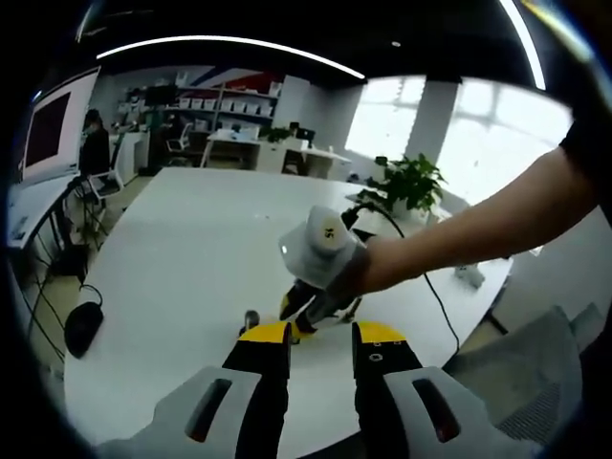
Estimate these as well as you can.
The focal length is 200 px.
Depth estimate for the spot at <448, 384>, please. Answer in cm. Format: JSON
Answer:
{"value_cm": 4.5}
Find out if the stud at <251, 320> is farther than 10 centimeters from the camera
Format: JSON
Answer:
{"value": true}
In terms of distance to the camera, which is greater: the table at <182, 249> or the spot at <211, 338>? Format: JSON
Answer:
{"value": "table at <182, 249>"}
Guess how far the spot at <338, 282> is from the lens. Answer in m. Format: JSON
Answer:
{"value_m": 0.210}
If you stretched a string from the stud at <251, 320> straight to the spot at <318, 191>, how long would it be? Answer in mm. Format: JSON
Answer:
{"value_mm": 889}
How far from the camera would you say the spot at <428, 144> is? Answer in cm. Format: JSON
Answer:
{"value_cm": 235.8}
